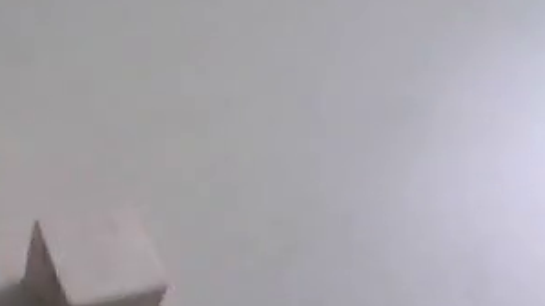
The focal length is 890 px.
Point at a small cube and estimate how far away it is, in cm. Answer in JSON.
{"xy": [97, 286], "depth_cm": 32.2}
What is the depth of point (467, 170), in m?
0.466
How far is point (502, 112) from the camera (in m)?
0.499
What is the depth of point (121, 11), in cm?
46.5
